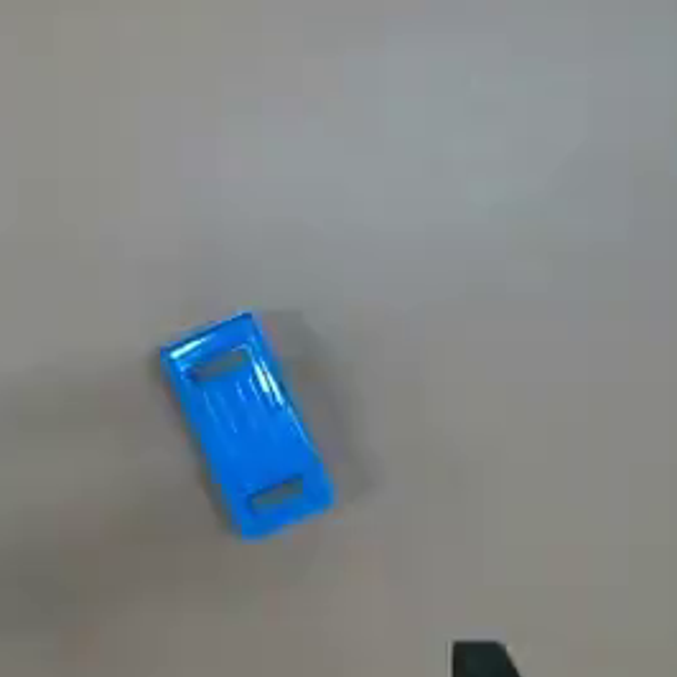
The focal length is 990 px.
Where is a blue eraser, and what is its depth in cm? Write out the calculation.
Pixel: (225, 375)
Edge pixels: (204, 329), (290, 522)
Apparent size = √((290 - 204)² + (522 - 329)²) = 211 px
True size ≈ 10.8 cm
Distance = focal length · true size / apparent size = 990 · 10.8 / 211 = 50.7 cm
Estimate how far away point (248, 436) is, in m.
0.498
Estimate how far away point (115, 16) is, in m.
0.526
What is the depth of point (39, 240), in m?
0.534
